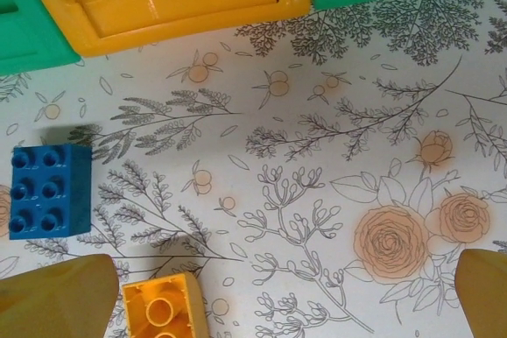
If the blue lego @ (51,175) stays put, must the gripper move to the right to align with it? Yes or no? No.
Would the gripper's fingertips pass the blue lego @ (51,175) on a forward move of 4.7 cm? Yes or no? No.
